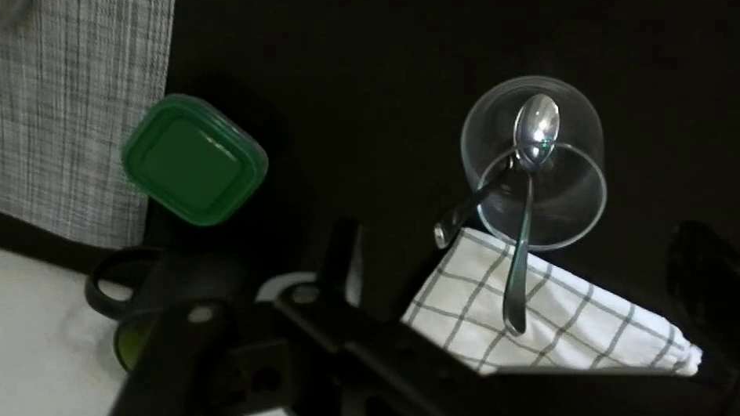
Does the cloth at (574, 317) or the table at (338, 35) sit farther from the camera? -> The cloth sits farther back.
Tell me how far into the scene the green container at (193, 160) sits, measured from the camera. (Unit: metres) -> Its depth is about 0.411 m.
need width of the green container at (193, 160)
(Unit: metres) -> Maybe 0.090 m.
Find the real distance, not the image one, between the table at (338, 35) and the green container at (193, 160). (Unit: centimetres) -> Roughly 13.7 cm in a straight line.
